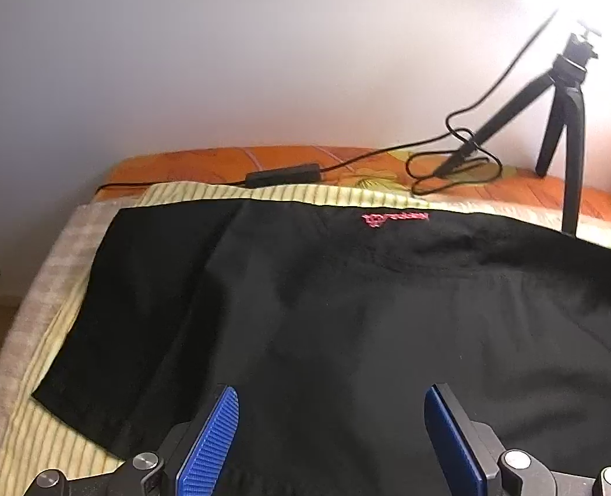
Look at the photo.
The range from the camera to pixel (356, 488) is 0.15 metres.
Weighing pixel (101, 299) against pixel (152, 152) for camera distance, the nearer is pixel (101, 299).
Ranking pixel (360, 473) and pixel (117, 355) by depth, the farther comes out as pixel (117, 355).
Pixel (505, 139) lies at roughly 0.35 metres from the camera.
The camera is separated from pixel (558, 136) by 0.30 metres.
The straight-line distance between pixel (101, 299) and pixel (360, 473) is 0.21 metres.
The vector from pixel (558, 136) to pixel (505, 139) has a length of 0.07 metres.
